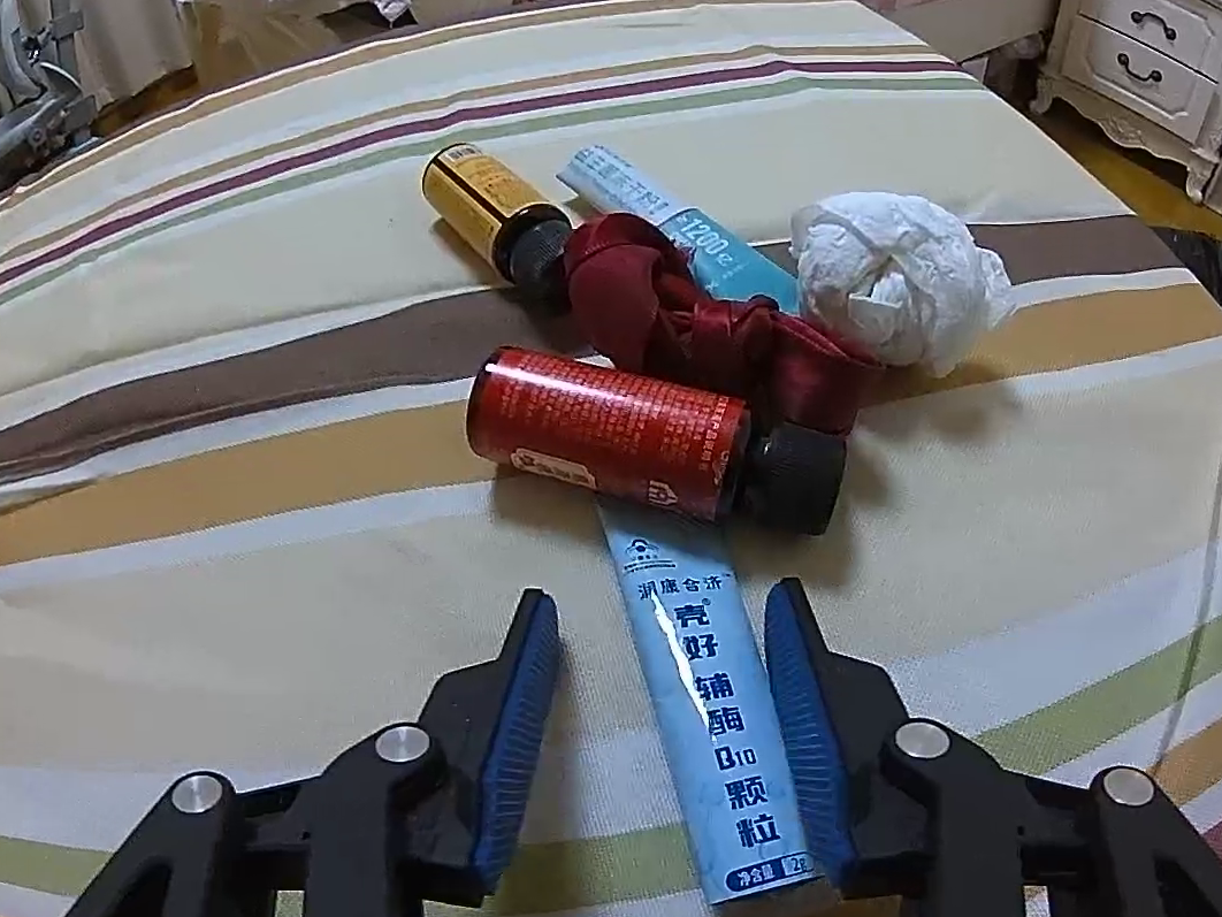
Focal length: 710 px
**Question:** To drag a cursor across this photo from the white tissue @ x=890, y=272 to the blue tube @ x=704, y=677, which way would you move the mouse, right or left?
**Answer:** left

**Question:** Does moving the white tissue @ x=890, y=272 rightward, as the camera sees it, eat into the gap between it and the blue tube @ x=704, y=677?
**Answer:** no

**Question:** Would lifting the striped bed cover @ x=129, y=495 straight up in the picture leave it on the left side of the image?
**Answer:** yes

